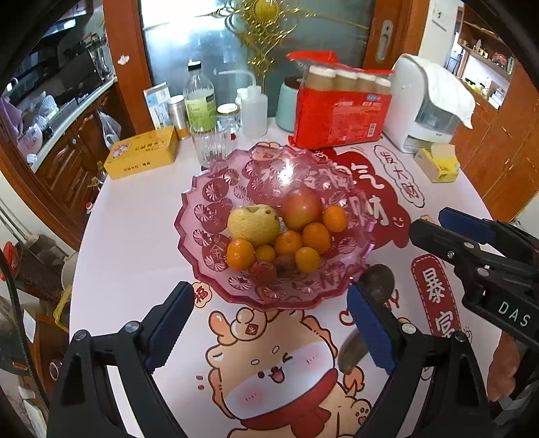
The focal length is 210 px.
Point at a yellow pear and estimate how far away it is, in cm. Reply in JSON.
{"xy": [253, 224], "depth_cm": 27.0}
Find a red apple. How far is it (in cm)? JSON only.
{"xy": [300, 209], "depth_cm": 28.8}
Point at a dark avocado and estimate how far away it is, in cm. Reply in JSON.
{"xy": [379, 281], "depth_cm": 24.1}
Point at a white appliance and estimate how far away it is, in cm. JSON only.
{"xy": [424, 108], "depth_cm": 34.5}
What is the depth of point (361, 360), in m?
0.228
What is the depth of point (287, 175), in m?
0.359
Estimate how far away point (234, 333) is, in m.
0.249
